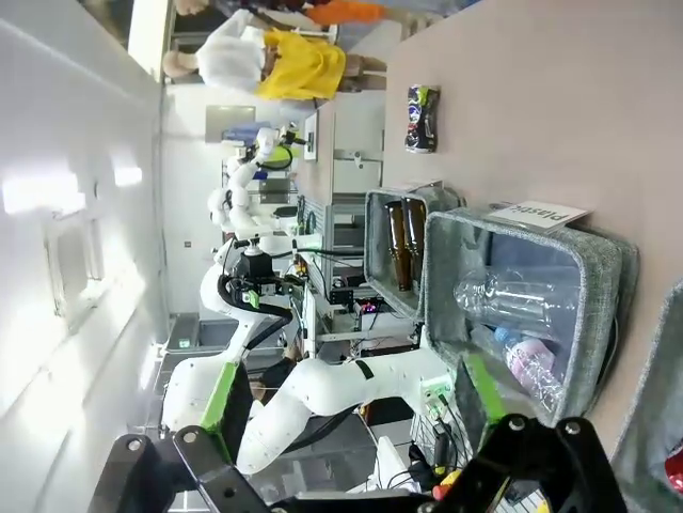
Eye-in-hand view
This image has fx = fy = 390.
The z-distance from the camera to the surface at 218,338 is 5.25 metres.
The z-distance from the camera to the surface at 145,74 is 3.97 metres.
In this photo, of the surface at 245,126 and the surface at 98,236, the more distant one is the surface at 245,126.
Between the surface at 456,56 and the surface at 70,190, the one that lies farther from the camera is the surface at 70,190.
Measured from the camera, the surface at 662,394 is 0.26 metres away.
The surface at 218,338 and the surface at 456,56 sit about 5.24 metres from each other.
